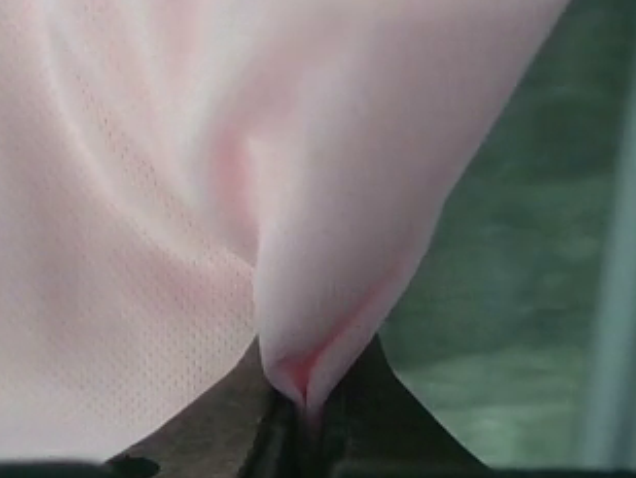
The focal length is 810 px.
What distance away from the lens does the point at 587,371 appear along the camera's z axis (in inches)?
7.90

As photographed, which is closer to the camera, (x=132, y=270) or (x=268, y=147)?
(x=268, y=147)

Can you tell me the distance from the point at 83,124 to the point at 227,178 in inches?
1.12

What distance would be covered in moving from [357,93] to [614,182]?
7.6 centimetres

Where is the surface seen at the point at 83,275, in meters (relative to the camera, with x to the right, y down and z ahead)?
(-0.045, 0.007, 0.157)

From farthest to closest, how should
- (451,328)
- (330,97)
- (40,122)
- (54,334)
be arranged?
(451,328) → (54,334) → (40,122) → (330,97)

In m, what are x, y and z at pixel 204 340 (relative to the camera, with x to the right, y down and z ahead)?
(-0.022, 0.019, 0.157)

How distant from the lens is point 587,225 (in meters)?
0.175

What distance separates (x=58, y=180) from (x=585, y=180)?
0.105 meters

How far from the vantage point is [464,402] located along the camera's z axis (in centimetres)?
20.8

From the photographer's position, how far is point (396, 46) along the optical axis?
0.118 metres

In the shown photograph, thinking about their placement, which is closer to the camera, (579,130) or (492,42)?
(492,42)

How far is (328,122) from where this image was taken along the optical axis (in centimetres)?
12.0

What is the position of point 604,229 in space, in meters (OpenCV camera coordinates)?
(0.063, -0.002, 0.176)

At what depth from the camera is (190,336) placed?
0.158m

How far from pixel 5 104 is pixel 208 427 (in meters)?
0.082

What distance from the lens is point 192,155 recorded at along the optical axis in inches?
5.24

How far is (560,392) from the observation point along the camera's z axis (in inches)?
8.08

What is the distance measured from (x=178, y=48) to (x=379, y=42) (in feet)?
0.110

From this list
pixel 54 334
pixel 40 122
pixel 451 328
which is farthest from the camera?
pixel 451 328

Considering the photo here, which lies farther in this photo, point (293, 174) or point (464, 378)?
point (464, 378)

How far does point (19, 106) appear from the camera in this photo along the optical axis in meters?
0.142

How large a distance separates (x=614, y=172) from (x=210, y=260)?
85 millimetres
